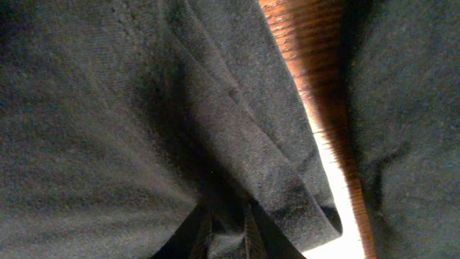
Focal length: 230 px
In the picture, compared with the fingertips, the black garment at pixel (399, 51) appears higher.
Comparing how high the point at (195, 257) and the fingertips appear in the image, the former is lower.
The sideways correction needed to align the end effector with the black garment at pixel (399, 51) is 1.7 inches right.
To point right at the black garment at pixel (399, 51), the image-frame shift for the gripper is up.
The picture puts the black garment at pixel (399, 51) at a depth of 2.2 inches.
